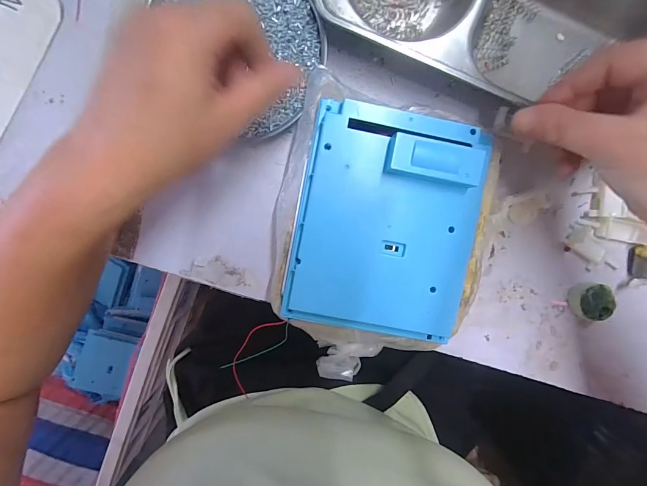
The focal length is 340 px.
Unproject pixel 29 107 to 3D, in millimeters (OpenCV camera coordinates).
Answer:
(-239, -111, 278)

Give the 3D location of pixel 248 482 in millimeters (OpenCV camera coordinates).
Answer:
(-41, 133, 189)

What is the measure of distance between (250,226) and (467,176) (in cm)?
17.7

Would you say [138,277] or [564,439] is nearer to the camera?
[138,277]

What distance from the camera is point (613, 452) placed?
748mm

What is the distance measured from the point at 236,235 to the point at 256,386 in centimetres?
15.7

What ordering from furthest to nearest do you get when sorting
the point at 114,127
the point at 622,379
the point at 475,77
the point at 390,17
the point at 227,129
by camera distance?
1. the point at 622,379
2. the point at 390,17
3. the point at 475,77
4. the point at 227,129
5. the point at 114,127

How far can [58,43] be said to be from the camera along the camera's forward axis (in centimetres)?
27.0

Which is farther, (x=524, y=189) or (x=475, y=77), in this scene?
(x=524, y=189)

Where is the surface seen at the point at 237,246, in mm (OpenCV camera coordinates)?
(-76, 3, 300)

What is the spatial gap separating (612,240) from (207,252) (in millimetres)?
355

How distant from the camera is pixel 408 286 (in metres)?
0.245

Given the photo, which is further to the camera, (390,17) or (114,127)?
(390,17)

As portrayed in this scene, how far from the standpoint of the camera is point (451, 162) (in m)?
0.222

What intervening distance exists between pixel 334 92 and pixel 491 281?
8.33 inches

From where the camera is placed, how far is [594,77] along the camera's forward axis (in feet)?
0.625

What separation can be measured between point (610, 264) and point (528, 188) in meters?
0.106

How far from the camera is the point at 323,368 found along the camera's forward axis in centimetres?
27.4

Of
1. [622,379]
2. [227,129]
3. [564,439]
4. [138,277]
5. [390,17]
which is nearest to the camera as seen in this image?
[227,129]

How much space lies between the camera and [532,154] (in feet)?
0.922

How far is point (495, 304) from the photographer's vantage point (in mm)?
310

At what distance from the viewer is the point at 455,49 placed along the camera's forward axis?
0.250 meters

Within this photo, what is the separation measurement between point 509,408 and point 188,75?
1062 millimetres
